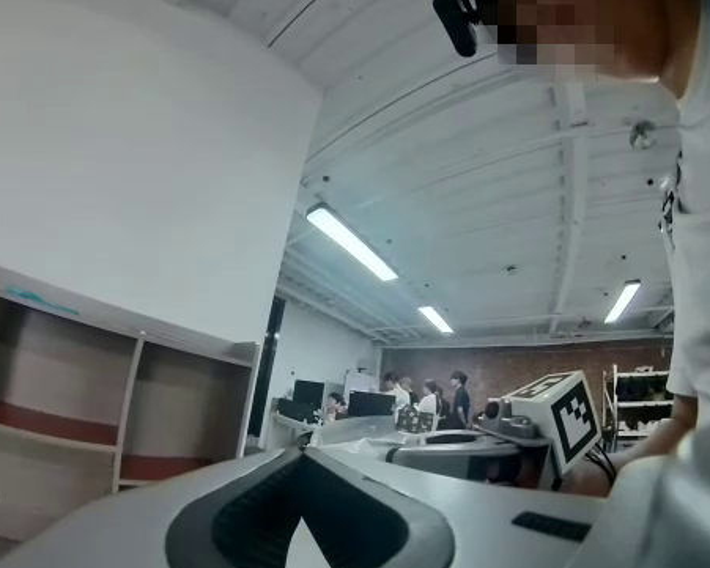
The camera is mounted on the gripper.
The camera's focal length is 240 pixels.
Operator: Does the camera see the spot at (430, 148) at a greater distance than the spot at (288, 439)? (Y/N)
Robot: N
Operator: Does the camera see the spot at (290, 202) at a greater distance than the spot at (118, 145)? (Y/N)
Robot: Y
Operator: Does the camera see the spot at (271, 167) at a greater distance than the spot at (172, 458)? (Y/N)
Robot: Y
